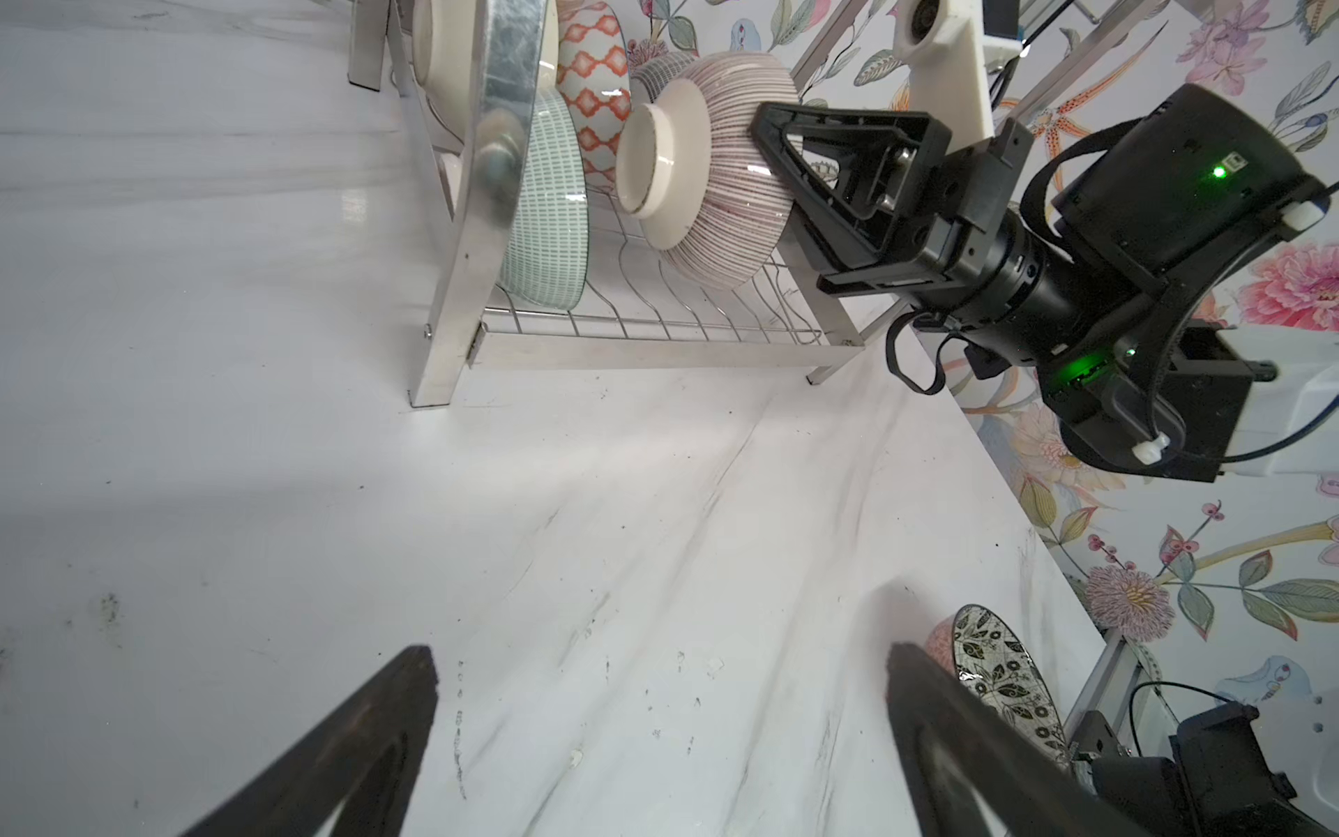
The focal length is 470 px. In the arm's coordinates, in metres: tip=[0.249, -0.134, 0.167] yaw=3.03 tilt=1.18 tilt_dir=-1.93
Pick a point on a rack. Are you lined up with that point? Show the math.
Rack: at (565, 338)
Spot straight below the gripper: (471, 738)
Offset right in the image ≈ -0.004 m
Offset up in the image ≈ 0.164 m
Image right, in the arm's axes = (cos(yaw), sin(yaw)) = (cos(3.03), sin(3.03)) = (-0.994, 0.111)
Image up, in the arm's axes = (-sin(yaw), cos(yaw)) = (-0.111, -0.994)
Move = offset right × image right + offset up × image up = -0.004 × (-0.994, 0.111) + 0.164 × (-0.111, -0.994) = (-0.014, -0.163) m
Goal = tip + move = (0.249, -0.134) + (-0.014, -0.163) = (0.235, -0.297) m
Distance to move = √((-0.014)² + (-0.163)²) = 0.164 m
Lined up (within 0.02 m)? 0.164 ≥ 0.02, so no
